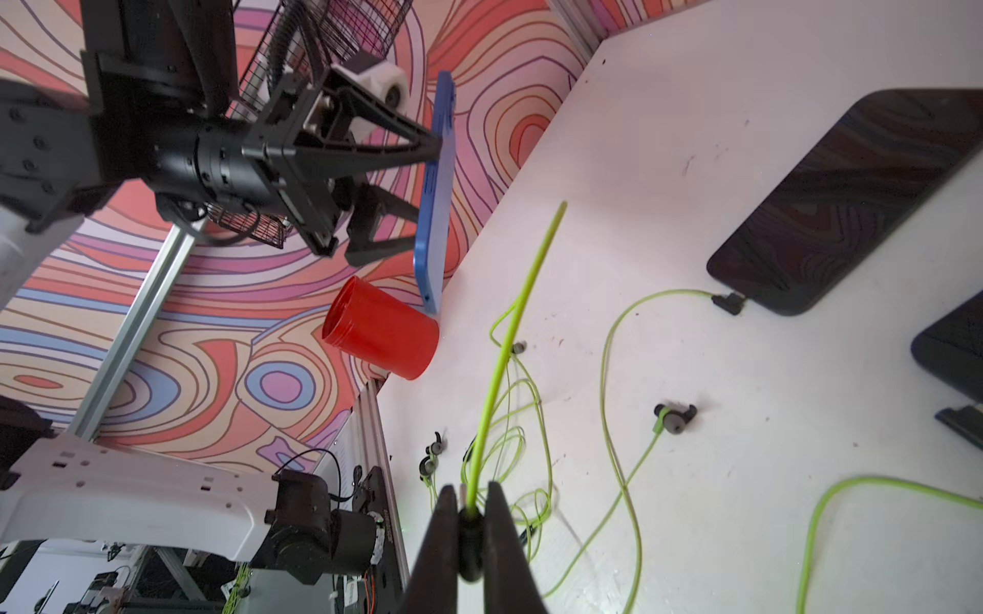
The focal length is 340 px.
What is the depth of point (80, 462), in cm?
29.1
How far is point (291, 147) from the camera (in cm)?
18.5
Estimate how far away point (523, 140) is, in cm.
64.8
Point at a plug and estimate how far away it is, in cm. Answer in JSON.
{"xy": [728, 303], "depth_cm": 25.1}
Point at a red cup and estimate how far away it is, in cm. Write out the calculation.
Position in the image: (380, 336)
Endpoints: (332, 304), (433, 356)
Size in pixels = √((433 - 332)² + (356 - 304)²) = 114 px
Physical size ≈ 18.4 cm
Distance = focal length × physical size / size in pixels = 340 × 18.4 / 114 = 54.9 cm
